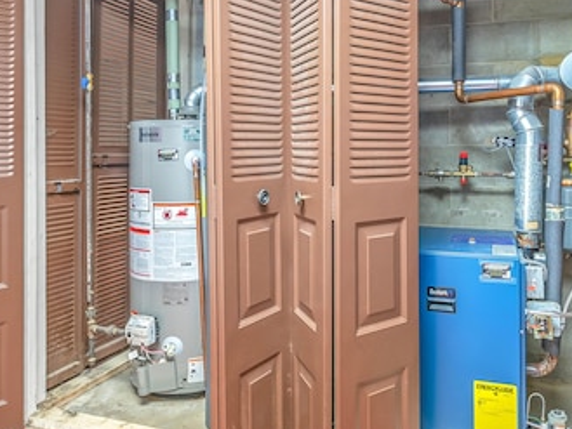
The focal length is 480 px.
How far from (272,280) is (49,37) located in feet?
5.71

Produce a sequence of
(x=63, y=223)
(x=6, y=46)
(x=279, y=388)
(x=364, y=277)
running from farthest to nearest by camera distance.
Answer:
1. (x=63, y=223)
2. (x=6, y=46)
3. (x=279, y=388)
4. (x=364, y=277)

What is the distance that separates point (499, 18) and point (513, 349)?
5.41ft

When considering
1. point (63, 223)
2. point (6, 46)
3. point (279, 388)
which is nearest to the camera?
point (279, 388)

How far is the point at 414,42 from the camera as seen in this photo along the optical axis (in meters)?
1.50

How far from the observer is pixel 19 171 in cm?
228

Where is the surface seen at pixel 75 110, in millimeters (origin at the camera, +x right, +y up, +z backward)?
(-1099, 578, -2722)

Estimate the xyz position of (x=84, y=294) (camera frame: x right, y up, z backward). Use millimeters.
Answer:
(-1073, -414, -2915)

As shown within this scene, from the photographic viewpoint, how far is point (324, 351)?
1.55m

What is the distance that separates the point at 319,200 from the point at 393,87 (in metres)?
0.44

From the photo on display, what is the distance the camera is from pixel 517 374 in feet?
5.94

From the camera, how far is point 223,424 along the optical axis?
164cm

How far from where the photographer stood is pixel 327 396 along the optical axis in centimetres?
157

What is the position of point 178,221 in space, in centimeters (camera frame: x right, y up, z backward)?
(-50, -2, -247)

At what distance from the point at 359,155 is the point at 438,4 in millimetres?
1460

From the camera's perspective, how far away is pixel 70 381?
286cm

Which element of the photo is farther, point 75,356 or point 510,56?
point 75,356

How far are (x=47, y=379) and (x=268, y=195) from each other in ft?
5.70

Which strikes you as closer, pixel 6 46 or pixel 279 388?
pixel 279 388

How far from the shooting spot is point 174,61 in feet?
8.31

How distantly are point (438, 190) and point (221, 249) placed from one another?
1.41 meters

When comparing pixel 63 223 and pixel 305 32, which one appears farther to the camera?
pixel 63 223

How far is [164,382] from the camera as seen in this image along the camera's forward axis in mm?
2647
